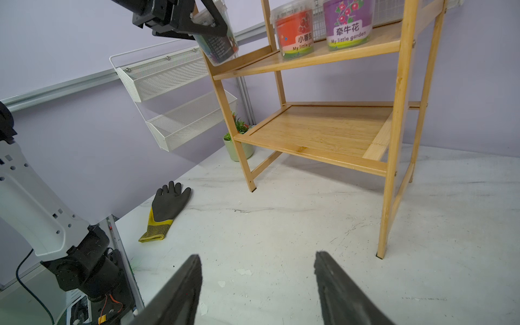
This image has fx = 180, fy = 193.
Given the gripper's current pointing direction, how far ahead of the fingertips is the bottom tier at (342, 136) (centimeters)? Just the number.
26.4
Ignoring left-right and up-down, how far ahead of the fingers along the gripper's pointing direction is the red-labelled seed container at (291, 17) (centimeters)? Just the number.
25.9
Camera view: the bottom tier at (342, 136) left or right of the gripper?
right
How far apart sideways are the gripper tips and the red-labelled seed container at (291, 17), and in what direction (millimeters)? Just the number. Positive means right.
+47
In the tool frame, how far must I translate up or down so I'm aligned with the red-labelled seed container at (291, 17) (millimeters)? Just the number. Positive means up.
+141
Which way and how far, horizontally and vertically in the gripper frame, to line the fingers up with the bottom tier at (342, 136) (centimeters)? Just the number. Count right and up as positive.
[+15.8, -3.0]
